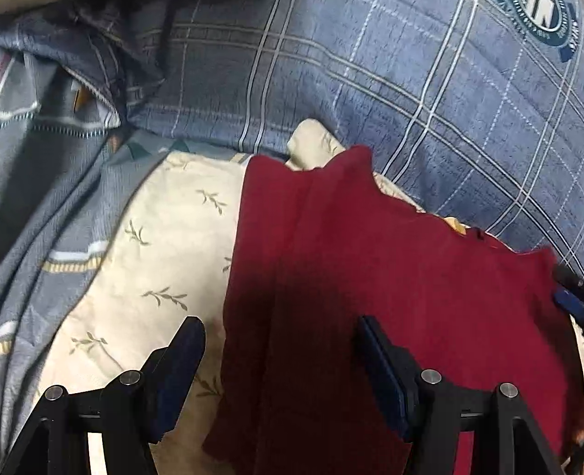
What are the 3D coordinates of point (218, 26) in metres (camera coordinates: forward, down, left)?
(0.207, -0.199, 0.066)

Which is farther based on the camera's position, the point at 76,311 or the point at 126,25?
the point at 126,25

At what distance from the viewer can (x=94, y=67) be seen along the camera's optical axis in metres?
0.18

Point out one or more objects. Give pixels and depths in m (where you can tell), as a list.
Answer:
- blue plaid cover [414,69]: 0.214 m
- tan neck label [455,225]
- cream cloth [155,273]: 0.154 m
- round teal crest [534,0]
- shirt [392,300]

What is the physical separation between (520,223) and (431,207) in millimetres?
135

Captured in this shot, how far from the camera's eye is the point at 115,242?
0.533 ft

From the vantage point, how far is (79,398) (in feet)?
0.19

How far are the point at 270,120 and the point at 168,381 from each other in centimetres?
24.4

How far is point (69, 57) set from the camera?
0.502 ft

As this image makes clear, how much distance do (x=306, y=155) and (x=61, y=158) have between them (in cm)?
21.7

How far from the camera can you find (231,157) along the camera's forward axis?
0.26 meters

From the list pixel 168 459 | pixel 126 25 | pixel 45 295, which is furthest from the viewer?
pixel 126 25

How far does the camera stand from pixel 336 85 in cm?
22.7

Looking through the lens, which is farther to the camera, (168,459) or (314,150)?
(314,150)

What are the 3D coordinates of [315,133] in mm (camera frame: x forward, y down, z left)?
(243, -92, -22)

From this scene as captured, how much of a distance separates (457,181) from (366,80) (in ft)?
0.45

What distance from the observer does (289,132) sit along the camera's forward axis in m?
0.26

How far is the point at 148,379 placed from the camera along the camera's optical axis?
7.0cm
